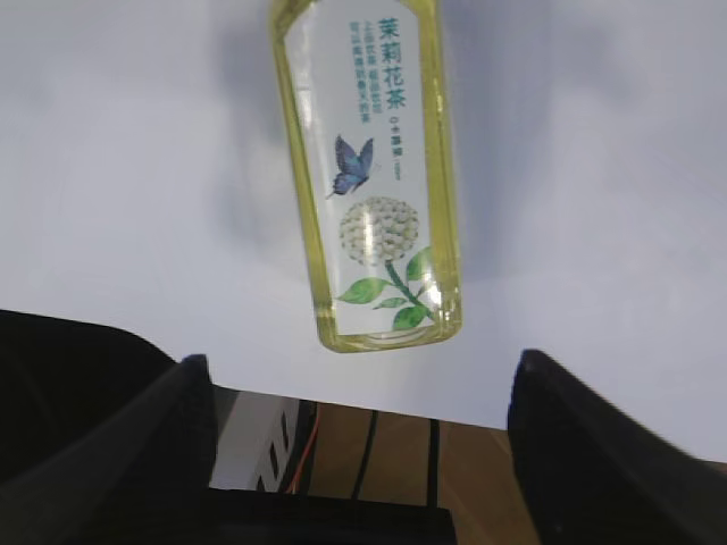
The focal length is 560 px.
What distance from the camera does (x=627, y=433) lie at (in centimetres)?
8.5

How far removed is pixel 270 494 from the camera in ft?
0.948

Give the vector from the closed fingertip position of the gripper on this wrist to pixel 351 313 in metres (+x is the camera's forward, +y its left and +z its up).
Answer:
(0.084, 0.004, 0.002)

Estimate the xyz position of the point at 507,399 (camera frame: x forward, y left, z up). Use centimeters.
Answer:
(28.6, -7.2, -7.5)

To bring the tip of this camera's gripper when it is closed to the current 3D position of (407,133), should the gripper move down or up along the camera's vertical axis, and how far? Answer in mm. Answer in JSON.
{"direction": "up", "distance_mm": 65}

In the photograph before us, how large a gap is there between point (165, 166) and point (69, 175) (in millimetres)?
43

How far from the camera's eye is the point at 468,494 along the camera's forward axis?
1.163m

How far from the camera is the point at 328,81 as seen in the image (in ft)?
0.591

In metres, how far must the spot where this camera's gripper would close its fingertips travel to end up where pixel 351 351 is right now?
0.092

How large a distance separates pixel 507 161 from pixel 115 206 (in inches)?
7.01

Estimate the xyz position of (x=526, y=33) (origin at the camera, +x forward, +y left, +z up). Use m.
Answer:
(0.234, -0.067, 0.091)

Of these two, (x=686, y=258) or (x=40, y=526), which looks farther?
(x=686, y=258)

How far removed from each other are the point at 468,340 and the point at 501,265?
4.1 cm

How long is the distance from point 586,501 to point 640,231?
0.664ft

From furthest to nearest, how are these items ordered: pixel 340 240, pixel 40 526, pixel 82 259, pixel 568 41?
pixel 82 259
pixel 568 41
pixel 340 240
pixel 40 526

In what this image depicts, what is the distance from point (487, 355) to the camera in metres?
0.278

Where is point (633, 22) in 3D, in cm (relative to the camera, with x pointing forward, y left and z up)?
(23.3, -11.1, 9.5)

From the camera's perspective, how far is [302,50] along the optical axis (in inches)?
7.06

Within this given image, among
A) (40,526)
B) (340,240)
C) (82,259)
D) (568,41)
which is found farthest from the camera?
(82,259)

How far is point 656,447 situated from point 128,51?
0.237m

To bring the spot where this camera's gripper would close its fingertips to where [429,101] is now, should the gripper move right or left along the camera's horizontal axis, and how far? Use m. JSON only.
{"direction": "right", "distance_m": 0.022}

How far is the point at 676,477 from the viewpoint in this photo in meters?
0.073

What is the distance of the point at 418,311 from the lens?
0.203m

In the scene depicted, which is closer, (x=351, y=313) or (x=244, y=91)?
(x=351, y=313)

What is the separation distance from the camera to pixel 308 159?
0.622ft

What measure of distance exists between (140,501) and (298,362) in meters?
0.197

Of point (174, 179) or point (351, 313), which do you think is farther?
point (174, 179)
